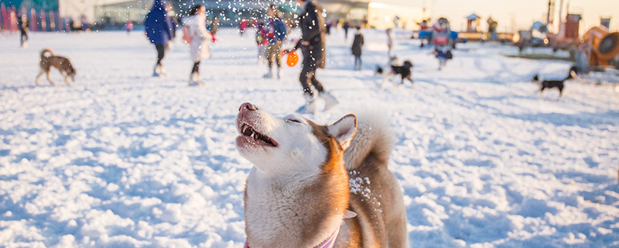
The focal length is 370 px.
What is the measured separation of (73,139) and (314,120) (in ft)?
11.1

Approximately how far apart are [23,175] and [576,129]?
8407 mm

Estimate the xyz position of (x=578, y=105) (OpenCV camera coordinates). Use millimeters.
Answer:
(6976, -472, 9695)

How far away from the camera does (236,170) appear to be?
4.18 metres

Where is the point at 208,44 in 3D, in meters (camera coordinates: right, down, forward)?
(-2.52, -1.98, 9.31)

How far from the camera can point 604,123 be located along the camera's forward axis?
7.61 meters

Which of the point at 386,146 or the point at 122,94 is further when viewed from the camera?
the point at 122,94

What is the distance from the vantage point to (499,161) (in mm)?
4934

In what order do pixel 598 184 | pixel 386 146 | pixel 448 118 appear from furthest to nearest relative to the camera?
pixel 448 118, pixel 598 184, pixel 386 146

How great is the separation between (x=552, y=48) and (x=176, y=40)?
29819 mm

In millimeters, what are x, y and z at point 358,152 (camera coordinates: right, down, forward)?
(306, 176, 2324)

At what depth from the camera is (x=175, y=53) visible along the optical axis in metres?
19.5

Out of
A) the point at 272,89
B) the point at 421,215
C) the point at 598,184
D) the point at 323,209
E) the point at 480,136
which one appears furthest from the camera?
the point at 272,89

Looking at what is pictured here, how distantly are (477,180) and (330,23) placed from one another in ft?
87.2

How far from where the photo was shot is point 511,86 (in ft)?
41.8

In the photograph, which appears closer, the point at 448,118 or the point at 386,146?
the point at 386,146

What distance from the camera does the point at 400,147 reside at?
5332mm

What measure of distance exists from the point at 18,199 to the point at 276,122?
2.95 metres

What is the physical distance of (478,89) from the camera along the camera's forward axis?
11.6m

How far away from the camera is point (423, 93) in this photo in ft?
34.7

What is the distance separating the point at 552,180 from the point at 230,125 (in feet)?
14.4

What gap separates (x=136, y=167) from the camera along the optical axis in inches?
159

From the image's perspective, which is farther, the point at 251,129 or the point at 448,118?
the point at 448,118
